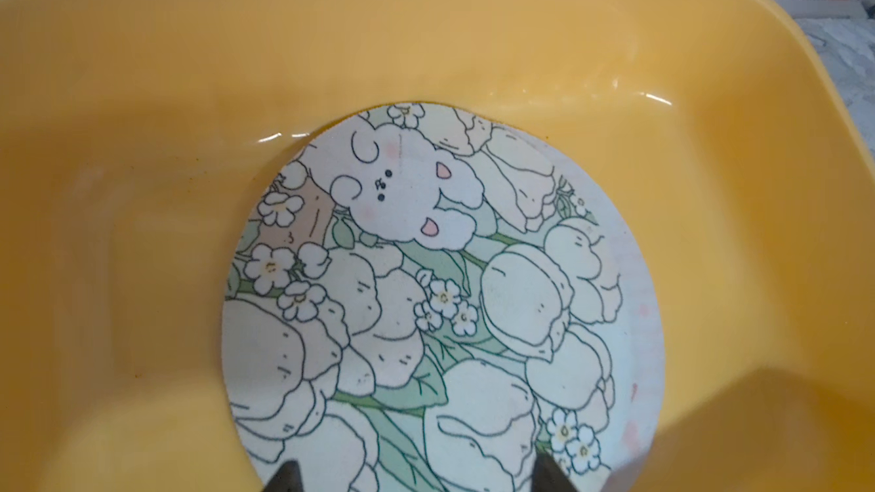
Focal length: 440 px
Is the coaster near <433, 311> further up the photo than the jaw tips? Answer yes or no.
Yes

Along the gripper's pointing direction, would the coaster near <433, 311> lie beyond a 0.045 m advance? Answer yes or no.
Yes

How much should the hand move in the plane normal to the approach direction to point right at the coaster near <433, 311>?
Right by 0.006 m, down by 0.025 m

